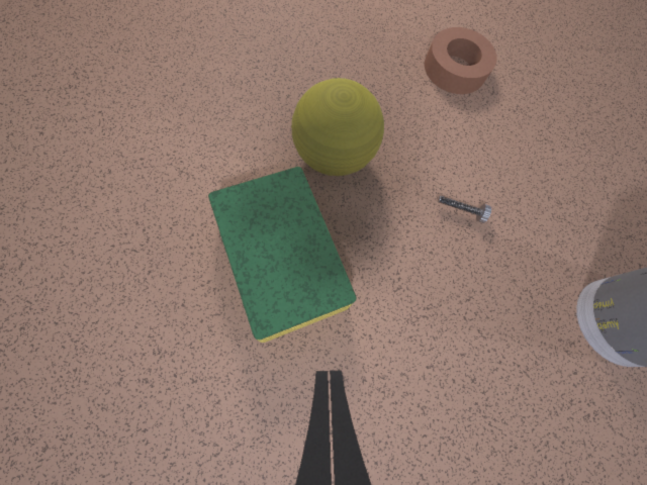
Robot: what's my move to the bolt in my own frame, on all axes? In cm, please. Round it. right 12; up 6; forward 15
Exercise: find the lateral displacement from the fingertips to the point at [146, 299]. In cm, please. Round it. left 12
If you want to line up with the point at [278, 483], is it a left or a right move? left
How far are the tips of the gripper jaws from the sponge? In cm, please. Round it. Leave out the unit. 11
